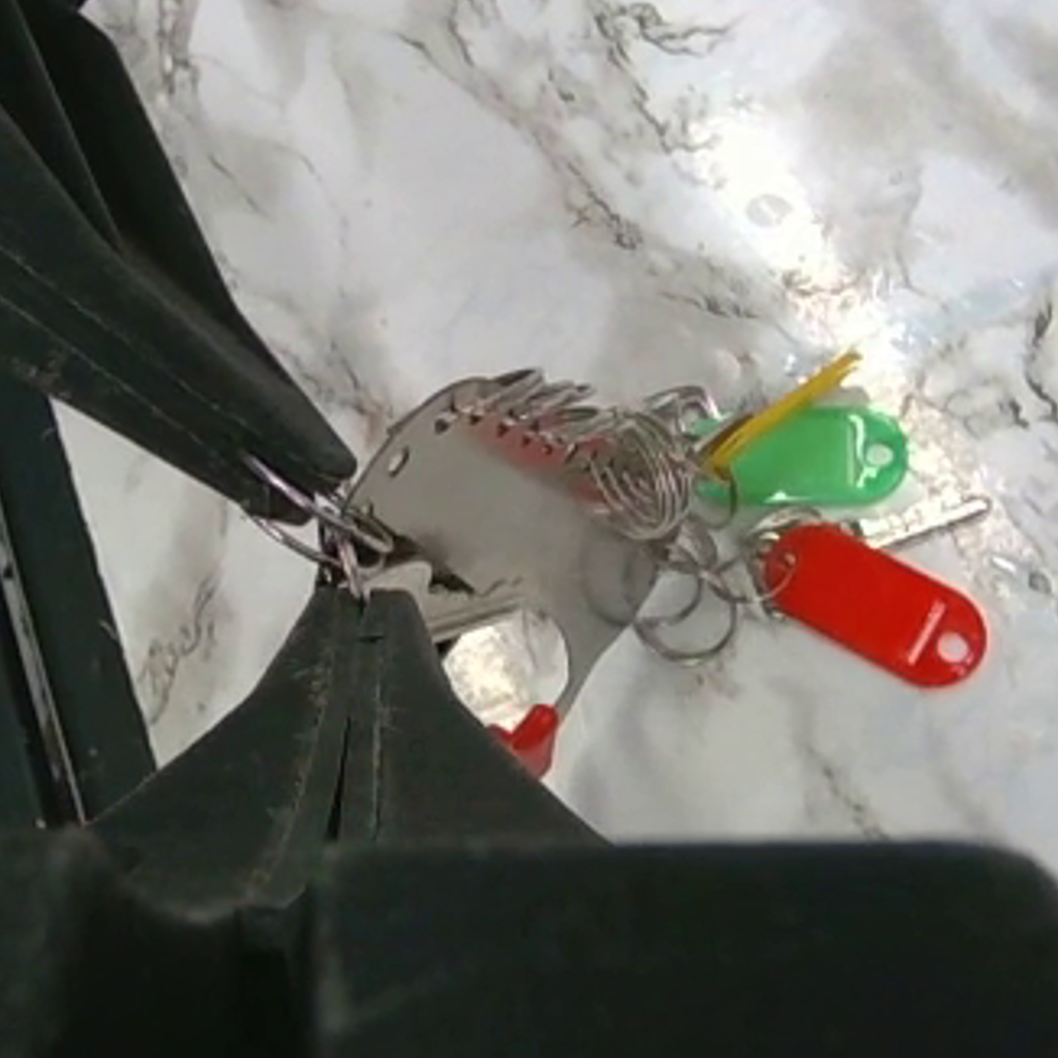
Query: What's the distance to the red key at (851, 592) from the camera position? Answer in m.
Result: 0.274 m
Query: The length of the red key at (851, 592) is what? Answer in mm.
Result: 48 mm
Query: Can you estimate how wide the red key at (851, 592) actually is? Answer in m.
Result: 0.022 m
